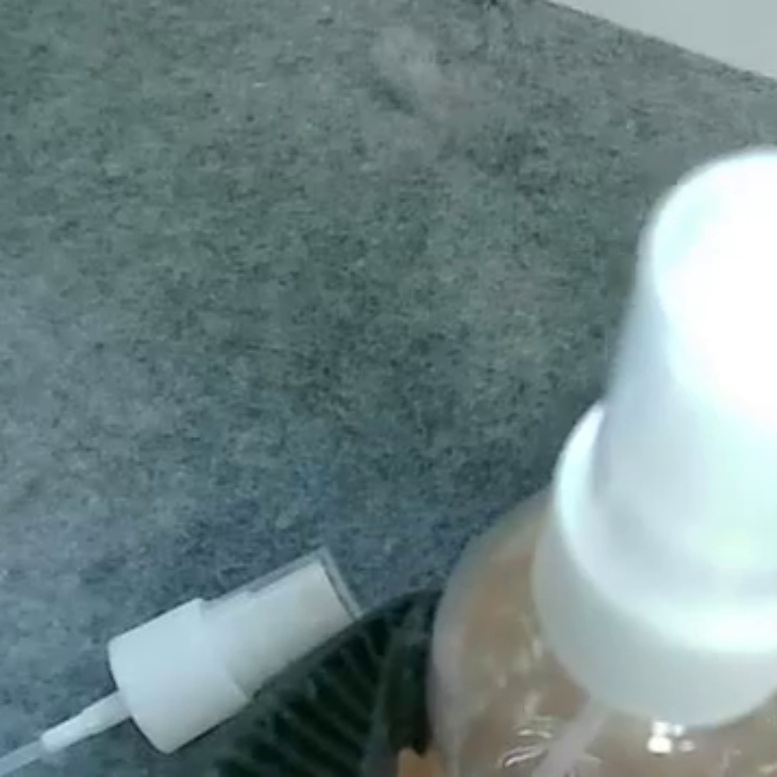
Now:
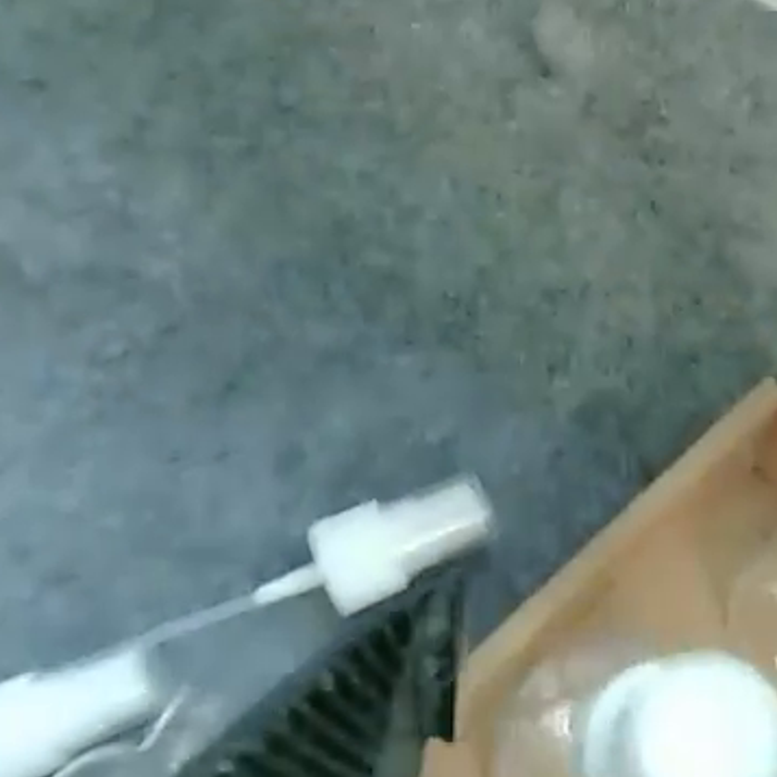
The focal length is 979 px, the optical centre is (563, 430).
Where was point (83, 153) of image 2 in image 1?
out of view
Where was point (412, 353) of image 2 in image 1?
[258, 426]
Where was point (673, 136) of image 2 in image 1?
[553, 166]
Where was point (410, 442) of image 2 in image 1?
[257, 530]
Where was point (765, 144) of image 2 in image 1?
[657, 165]
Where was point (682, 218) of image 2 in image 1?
[571, 248]
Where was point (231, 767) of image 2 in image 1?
on the gripper
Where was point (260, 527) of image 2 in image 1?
[62, 655]
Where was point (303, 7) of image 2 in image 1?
[132, 80]
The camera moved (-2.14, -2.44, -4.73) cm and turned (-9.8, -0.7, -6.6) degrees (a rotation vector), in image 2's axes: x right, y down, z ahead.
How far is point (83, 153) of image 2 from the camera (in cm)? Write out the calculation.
Same point in image 1: out of view, so can't triangulate
Depth ≈ 26.9 cm
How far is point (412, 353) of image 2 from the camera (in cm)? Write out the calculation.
Same point in image 1: (258, 426)
Lens distortion: small
With the camera's turn undone = (258, 426) rotated by (9.8, 0.7, 6.6) degrees = (278, 222)
Shift in x = 278 − 412 = -134 px
Pixels from centre = 278 − 563 = -285 px
Depth = (focal length × move right − pixels from centre × move ahead) ÷ shift = (979 × (-2.14) − (-285) × (-4.73)) ÷ (-134) = (-2095.06 − 1348.05) ÷ (-134) = -3443.11 ÷ (-134) = 25.7 cm
